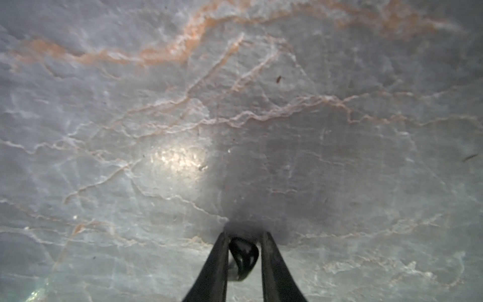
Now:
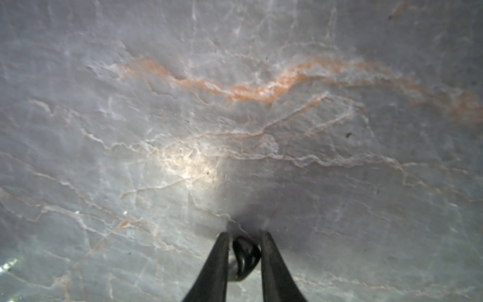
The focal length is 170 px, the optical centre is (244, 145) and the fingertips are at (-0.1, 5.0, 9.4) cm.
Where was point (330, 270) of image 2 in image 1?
[296, 229]
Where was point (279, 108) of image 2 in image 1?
[196, 65]
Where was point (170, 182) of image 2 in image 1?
[109, 174]
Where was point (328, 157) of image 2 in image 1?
[264, 110]
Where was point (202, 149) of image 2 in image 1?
[130, 130]
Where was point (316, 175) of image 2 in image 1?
[256, 132]
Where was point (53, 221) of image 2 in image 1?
[6, 242]
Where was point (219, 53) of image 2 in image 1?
[112, 14]
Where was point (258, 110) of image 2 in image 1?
[175, 73]
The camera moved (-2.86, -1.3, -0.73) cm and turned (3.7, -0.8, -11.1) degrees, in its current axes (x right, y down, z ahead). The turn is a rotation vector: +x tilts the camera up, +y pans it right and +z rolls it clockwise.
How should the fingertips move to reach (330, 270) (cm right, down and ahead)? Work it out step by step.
Match in image 1: (296, 229)
Lens distortion: small
Without the rotation = (296, 229) rotated by (-3.7, 0.8, 11.1) degrees = (282, 253)
Shift in x = 282 − 330 = -48 px
Pixels from centre = 282 − 244 = 38 px
Depth = (focal length × move right − pixels from centre × move ahead) / shift = (170 × (-2.86) − 38 × (-0.73)) / (-48) = (-486.2 − (-27.74)) / (-48) = -458.46 / (-48) = 9.6 cm
Right of the camera ≈ 4.8 cm
Down from the camera ≈ 6.6 cm
Offset = (right, down, depth) − fingertips = (4.8, 6.6, 9.6) − (-0.1, 5.0, 9.4) = (4.9, 1.6, 0.2) cm
Between the fingers? maybe
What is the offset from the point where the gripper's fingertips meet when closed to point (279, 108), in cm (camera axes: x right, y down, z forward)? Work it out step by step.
Match in image 1: (196, 65)
Lens distortion: small
Without the rotation = (196, 65) rotated by (-3.7, 0.8, 11.1) degrees = (215, 71)
Shift in x = 215 − 279 = -64 px
Pixels from centre = 215 − 244 = -29 px
Depth = (focal length × move right − pixels from centre × move ahead) / shift = (170 × (-2.86) − (-29) × (-0.73)) / (-64) = (-486.2 − 21.17) / (-64) = -507.37 / (-64) = 7.9 cm
Right of the camera = (x − centre x) × depth / focal length = (279 − 244) × 7.9 / 170 = 1.6 cm
Down from the camera = (y − centre y) × depth / focal length = (108 − 145) × 7.9 / 170 = -1.7 cm
Offset = (right, down, depth) − fingertips = (1.6, -1.7, 7.9) − (-0.1, 5.0, 9.4) = (1.7, -6.7, -1.5) cm
Between the fingers? no
